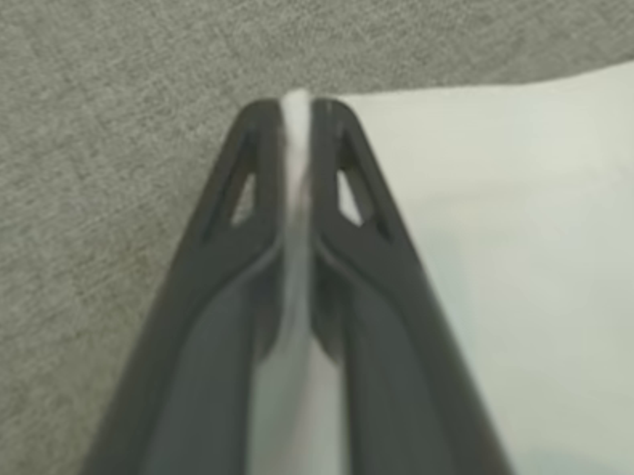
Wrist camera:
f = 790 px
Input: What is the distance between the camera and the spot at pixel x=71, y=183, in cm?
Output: Approx. 12.5 centimeters
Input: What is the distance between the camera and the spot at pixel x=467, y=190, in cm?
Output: Approx. 12.7 centimeters
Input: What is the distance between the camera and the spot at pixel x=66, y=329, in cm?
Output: Approx. 11.9 centimeters
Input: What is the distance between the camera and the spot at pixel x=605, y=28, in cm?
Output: Approx. 13.3 centimeters
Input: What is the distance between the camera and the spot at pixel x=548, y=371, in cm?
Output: Approx. 12.2 centimeters
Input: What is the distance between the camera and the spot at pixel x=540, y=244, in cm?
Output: Approx. 12.6 centimeters
